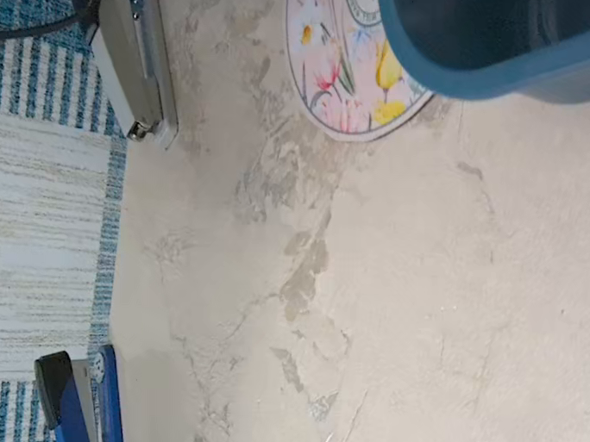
Prompt: Determine whether the spot at <342, 148> is positioned at a distance of less than 150 millimetres from the camera. (yes/no)
Response: No

Prompt: Judge whether the spot at <216, 325> lies more than 200 millimetres away from the camera. (yes/no)
Response: Yes

Prompt: What's the camera depth reading for the spot at <574, 136>? No need to be exact.
Response: ~224 millimetres

Prompt: Compute the norm of the vector from the spot at <340, 427> to the spot at <350, 56>. No need to be exact.
Response: ~200 millimetres

Prompt: In terms of distance from the camera, does the spot at <104, 249> exceed the spot at <350, 56>? (yes/no)
Response: Yes

Prompt: Of the two, the spot at <340, 427> and the spot at <188, 144>, which one is farther back?
Response: The spot at <188, 144>

Prompt: If you measured straight from the spot at <342, 148> to the spot at <104, 249> with a ruler, what would you get? No need to be exact.
Response: ~443 millimetres

Prompt: If you measured straight from the spot at <574, 136> to the spot at <188, 144> with a ruler, what would you get? No need to be exact.
Response: ~363 millimetres

